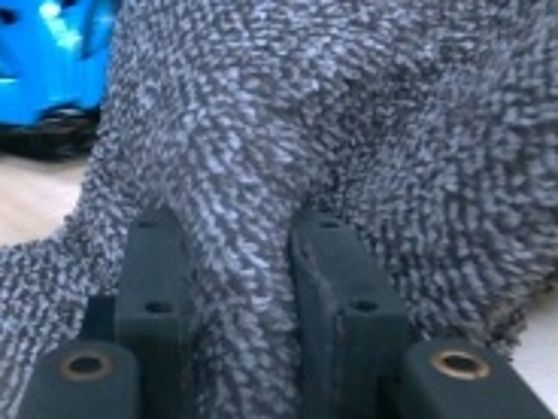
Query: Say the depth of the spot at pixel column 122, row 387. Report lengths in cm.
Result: Approximately 6.2 centimetres
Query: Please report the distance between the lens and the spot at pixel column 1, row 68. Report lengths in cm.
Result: Approximately 13.0 centimetres
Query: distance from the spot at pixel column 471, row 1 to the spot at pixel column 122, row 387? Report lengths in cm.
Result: Approximately 7.0 centimetres
